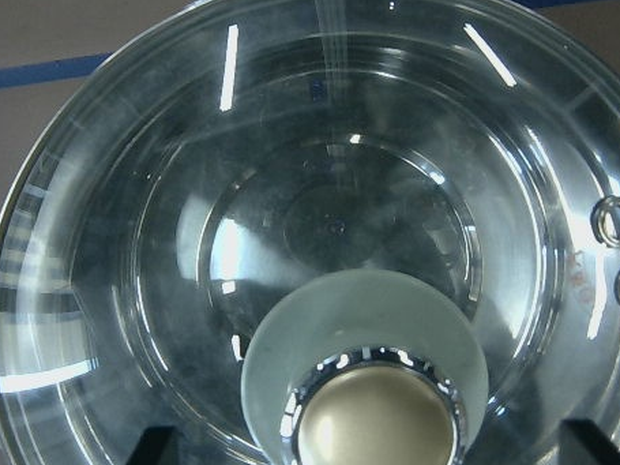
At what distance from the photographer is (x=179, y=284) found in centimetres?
27.5

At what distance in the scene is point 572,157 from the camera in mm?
215

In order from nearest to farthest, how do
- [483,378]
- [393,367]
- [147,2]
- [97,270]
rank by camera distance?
[393,367], [483,378], [97,270], [147,2]

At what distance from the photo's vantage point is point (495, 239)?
0.28 meters

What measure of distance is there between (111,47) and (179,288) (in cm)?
13.3

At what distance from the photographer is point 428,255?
298 mm

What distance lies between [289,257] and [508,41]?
0.14 m

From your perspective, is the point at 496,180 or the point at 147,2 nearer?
the point at 496,180

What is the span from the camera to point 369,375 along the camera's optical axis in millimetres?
147

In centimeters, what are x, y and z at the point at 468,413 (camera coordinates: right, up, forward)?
(4.1, -4.7, 16.7)

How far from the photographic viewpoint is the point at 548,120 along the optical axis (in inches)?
8.30

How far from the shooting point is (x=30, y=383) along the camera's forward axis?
0.21m

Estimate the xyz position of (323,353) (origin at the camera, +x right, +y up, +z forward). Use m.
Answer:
(0.003, -0.029, 0.154)

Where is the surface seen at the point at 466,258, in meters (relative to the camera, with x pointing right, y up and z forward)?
(0.073, -0.012, 0.292)

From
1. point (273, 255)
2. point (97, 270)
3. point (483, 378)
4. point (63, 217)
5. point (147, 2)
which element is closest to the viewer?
point (483, 378)

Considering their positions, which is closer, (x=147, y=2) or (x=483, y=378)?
(x=483, y=378)

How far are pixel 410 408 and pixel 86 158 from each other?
12.7cm

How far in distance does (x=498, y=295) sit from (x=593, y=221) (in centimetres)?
7.3

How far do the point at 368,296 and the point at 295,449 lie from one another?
0.139ft

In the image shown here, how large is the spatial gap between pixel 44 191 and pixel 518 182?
7.03 inches

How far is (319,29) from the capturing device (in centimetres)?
19.7

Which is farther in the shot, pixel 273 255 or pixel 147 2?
pixel 147 2

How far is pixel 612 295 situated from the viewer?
22.4 cm
